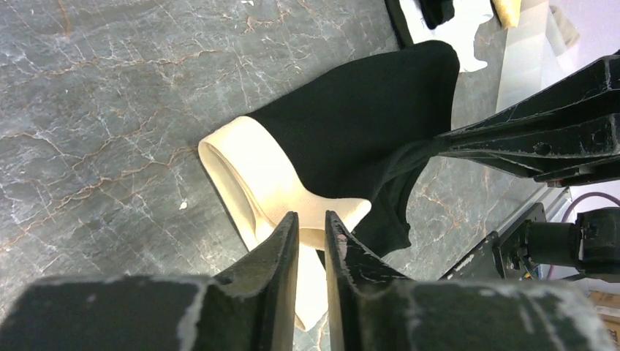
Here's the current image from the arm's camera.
Query: Horizontal direction for moving the black cloth @ (349,126) to the beige waistband @ (246,164)? (left/right)
Result: left
Query: Say the robot moves its gripper 6 cm forward in the direction it's pointing. Would the fingertips end up past where they'd be level with the black cloth @ (349,126)? (Y/N)
Result: N
